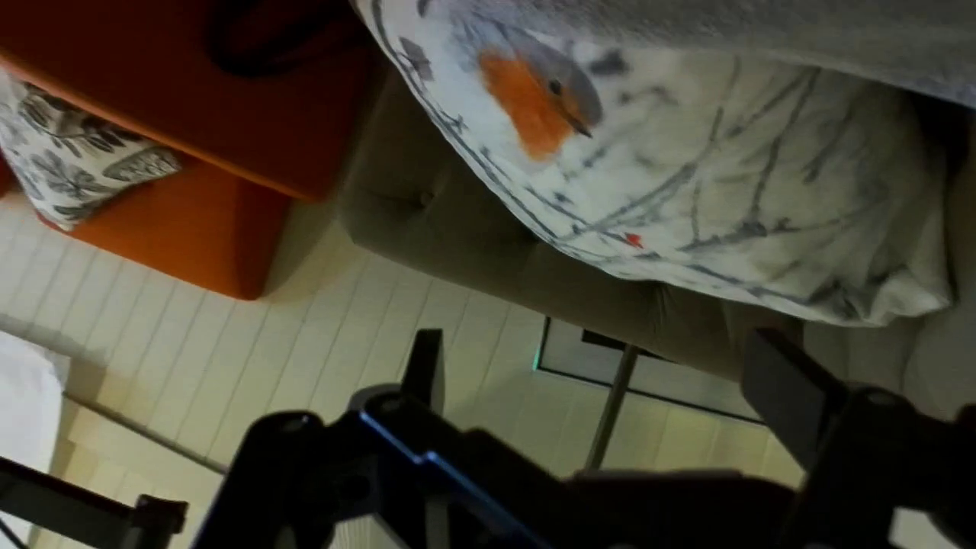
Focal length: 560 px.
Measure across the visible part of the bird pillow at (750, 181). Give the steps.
Actual span ≈ 40.8 cm
Edge pixels: (432, 122), (943, 218)
Span in pixels = √((943 − 432)² + (218 − 122)²) = 520 px
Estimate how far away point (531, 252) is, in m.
0.78
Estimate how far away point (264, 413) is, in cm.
118.9
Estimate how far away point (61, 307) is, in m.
1.33
